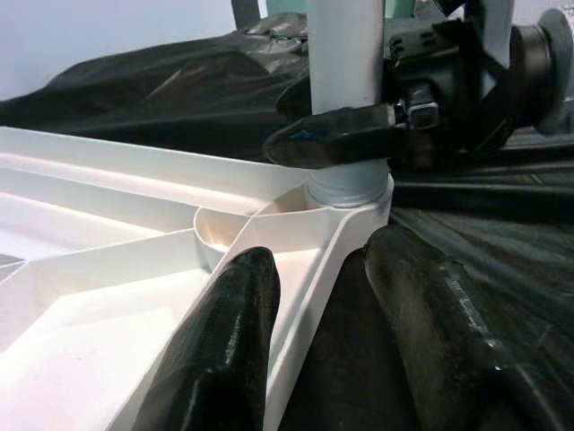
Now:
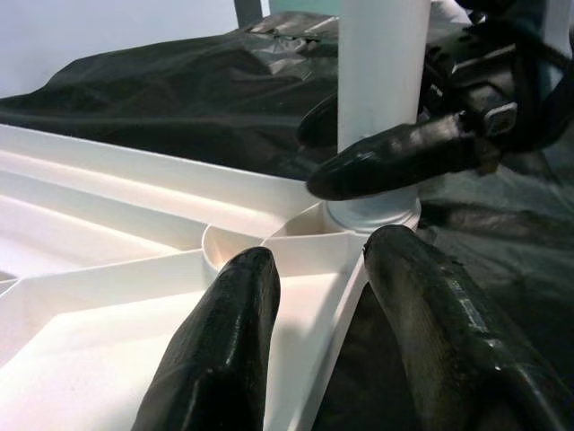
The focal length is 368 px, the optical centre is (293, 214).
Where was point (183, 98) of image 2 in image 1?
[179, 96]
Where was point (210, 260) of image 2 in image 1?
[201, 238]
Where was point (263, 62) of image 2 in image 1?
[259, 62]
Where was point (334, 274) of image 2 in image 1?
[317, 246]
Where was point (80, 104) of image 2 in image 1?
[81, 105]
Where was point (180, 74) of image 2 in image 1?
[177, 75]
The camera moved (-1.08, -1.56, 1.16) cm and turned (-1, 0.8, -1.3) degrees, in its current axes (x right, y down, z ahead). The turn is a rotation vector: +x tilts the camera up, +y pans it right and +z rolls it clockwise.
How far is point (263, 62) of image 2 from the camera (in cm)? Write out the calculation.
Match in image 1: (259, 62)
Lens distortion: small
Corrected for the turn = (259, 62) rotated by (1, -0.8, 1.3) degrees = (257, 53)
Disparity in y = 53 - 62 = -9 px, too small to triangulate
Depth ≈ 44.4 cm
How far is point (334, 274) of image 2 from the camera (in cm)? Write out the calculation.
Match in image 1: (317, 246)
Lens distortion: small
Corrected for the turn = (317, 246) rotated by (1, -0.8, 1.3) degrees = (311, 240)
Disparity in y = 240 - 274 = -34 px
Pixels from centre = 240 - 214 = 26 px
Depth = (focal length · move down - pixels from centre · move ahead) / disparity = (368 · (-1.56) - 26 · 1.16) / (-34) = (-574.08 - 30.16) / (-34) = -604.24 / (-34) = 17.8 cm
